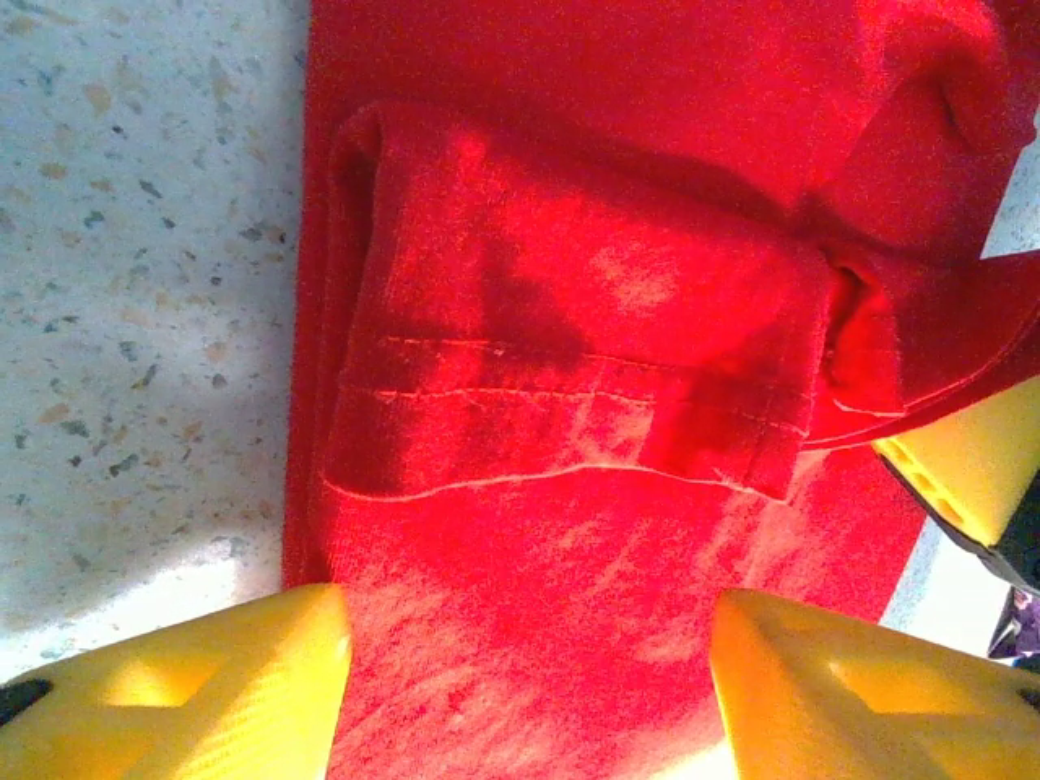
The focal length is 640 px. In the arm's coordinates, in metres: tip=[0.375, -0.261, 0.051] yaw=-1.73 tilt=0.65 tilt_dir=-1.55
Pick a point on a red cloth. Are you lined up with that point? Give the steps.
Red cloth: at (641, 255)
Going straight down, the gripper lands at: (443, 541)
Gap right in the picture ≈ 0.032 m
Gap up in the picture ≈ 0.049 m
Picture right, in the arm's axes = (cos(yaw), sin(yaw)) = (cos(-1.73), sin(-1.73)) = (-0.159, -0.987)
Picture up, in the arm's axes = (-sin(yaw), cos(yaw)) = (0.987, -0.159)
Move = gap right × picture right + gap up × picture up = 0.032 × (-0.159, -0.987) + 0.049 × (0.987, -0.159) = (0.043, -0.039) m
Goal = tip + move = (0.375, -0.261) + (0.043, -0.039) = (0.418, -0.300) m
Distance to move = √(0.043² + (-0.039)²) = 0.058 m
Lined up (within 0.02 m)? 0.058 ≥ 0.02, so no
